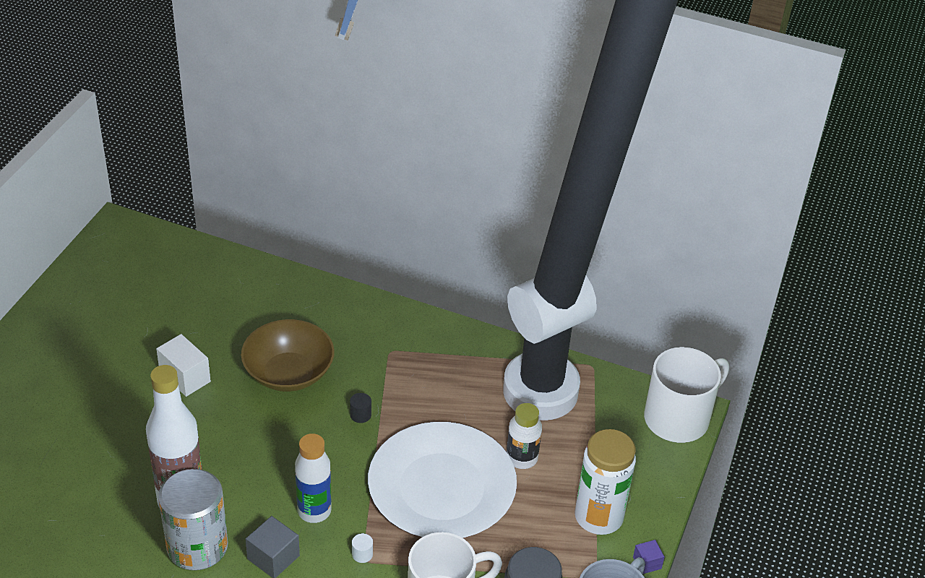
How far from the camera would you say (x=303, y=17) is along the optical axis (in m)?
2.207

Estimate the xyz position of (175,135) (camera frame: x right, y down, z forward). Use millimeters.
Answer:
(-722, -386, 3678)

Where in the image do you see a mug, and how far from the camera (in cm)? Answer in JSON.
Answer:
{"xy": [687, 379], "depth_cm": 198.5}

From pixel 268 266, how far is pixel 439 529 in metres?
0.542

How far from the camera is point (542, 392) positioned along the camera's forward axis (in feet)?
6.407

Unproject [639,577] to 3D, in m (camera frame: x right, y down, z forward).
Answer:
(0.204, 0.333, 1.687)

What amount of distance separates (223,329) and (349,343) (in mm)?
179

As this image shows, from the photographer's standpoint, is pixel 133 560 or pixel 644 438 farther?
pixel 644 438

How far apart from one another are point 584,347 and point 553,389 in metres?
0.492

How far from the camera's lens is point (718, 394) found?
7.839 feet

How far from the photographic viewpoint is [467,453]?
1908mm

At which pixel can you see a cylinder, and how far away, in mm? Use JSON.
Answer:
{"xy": [362, 548], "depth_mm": 1772}

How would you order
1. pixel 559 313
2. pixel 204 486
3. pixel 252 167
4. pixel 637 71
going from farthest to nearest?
pixel 252 167, pixel 559 313, pixel 204 486, pixel 637 71

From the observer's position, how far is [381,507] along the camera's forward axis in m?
1.825

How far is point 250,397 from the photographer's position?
1.971 meters

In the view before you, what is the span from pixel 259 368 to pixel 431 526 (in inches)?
13.87

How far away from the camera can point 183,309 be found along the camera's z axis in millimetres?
2083

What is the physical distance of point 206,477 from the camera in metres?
1.732

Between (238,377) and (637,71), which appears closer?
(637,71)
